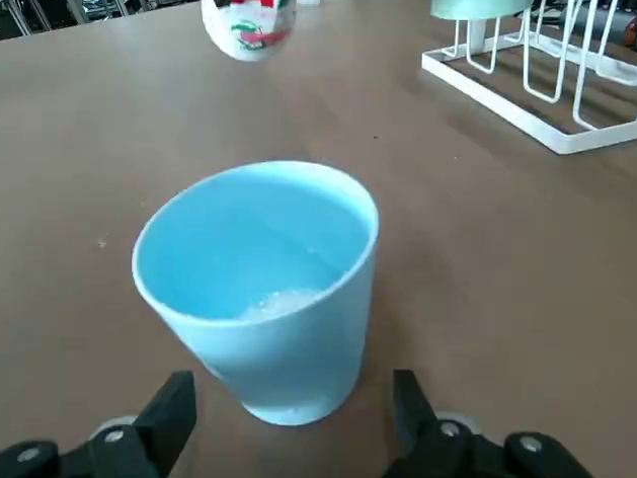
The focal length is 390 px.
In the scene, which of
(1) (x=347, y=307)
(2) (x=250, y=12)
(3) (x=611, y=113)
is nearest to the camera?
(1) (x=347, y=307)

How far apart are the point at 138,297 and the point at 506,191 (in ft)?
0.77

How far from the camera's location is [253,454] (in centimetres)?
15.0

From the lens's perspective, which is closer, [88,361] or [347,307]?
[347,307]

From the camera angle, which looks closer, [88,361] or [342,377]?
[342,377]

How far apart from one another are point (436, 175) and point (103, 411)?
0.24 metres

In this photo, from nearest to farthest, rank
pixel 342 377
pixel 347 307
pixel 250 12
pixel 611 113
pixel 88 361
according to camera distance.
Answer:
pixel 347 307, pixel 342 377, pixel 88 361, pixel 250 12, pixel 611 113

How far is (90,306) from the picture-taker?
221 millimetres

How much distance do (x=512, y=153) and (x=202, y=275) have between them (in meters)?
0.24

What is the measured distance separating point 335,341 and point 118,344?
0.14m

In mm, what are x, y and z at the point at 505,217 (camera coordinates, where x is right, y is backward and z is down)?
(113, -235, -13)

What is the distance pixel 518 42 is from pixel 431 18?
0.19 m

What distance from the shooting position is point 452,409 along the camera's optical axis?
154mm

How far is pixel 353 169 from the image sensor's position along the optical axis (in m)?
0.30

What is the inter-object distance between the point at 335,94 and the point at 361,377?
1.061ft

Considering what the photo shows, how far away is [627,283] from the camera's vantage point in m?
0.19

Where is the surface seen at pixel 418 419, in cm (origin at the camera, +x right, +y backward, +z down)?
(2.8, -10.8, 5.0)

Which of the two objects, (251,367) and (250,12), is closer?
(251,367)

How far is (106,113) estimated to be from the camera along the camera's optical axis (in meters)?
0.46

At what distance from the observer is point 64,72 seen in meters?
0.62

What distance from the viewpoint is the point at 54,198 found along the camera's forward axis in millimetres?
321

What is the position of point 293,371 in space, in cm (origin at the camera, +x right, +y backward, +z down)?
(-0.8, -11.8, 4.0)

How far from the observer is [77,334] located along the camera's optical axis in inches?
8.14
